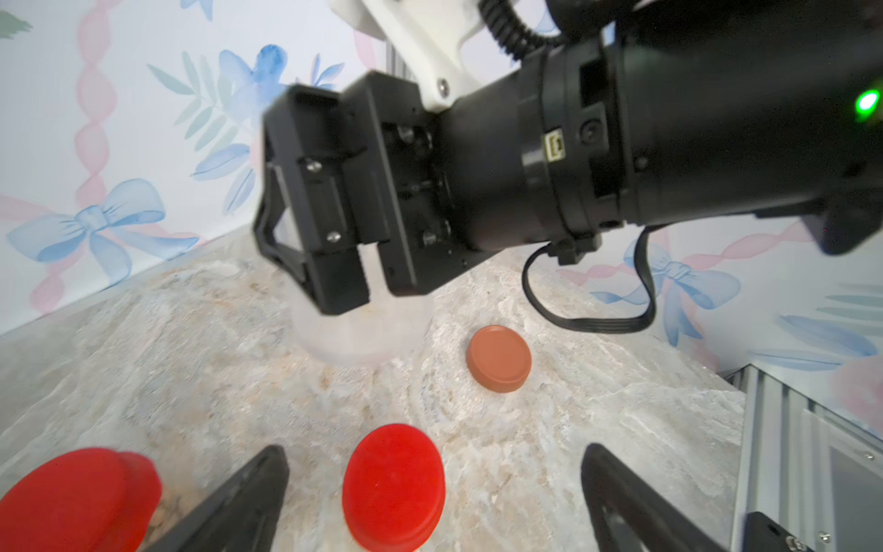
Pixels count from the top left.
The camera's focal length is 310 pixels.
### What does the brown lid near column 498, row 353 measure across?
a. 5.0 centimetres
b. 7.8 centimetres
b.

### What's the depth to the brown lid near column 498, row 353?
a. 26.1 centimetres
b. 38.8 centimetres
b.

